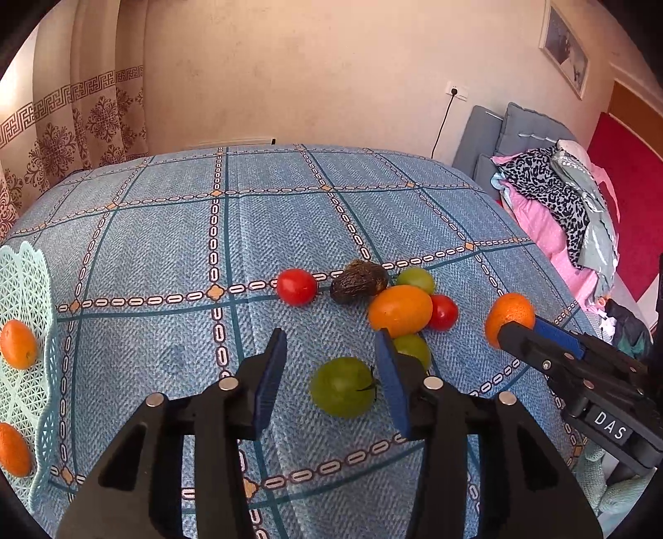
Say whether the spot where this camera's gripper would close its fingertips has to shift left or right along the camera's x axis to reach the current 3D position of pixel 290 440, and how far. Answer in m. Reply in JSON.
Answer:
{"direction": "left", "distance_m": 0.021}

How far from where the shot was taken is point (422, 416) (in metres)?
0.066

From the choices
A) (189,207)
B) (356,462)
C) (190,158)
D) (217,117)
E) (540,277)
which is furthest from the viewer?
(217,117)

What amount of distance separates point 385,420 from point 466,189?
37.3cm

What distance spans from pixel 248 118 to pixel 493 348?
1152mm

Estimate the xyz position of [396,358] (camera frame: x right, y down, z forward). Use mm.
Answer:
(27, 34, 95)

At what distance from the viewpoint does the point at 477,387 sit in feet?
0.501

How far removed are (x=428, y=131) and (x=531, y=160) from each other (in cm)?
67.2

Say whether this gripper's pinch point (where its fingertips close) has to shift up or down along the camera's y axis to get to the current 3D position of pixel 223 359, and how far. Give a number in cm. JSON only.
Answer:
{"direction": "down", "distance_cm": 1.9}

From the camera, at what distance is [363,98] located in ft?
3.242

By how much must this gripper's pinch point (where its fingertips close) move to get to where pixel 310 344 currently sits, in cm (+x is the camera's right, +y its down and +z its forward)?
(-1.2, 1.2, 3.0)

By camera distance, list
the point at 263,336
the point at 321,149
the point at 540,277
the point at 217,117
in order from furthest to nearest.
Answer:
the point at 217,117
the point at 321,149
the point at 540,277
the point at 263,336

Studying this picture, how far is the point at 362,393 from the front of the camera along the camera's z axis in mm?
118

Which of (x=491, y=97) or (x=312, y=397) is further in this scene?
(x=491, y=97)

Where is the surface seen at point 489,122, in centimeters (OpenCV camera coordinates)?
(96.7, -89.5, 110.5)

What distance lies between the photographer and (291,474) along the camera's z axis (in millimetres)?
103

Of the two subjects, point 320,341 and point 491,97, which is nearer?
point 320,341

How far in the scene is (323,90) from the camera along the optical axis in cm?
91.8

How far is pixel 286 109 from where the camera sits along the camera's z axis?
94.2 centimetres

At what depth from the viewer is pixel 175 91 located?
2.301 ft

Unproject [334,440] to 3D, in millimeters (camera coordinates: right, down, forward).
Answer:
(3, 95, 122)

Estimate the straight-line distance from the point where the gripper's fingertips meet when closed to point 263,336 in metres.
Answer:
0.049

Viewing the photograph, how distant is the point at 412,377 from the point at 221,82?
1148 millimetres

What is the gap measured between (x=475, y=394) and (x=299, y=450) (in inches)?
5.08

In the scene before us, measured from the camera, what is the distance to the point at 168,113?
757 millimetres

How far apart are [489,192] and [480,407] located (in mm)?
1561

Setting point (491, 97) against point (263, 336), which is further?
point (491, 97)
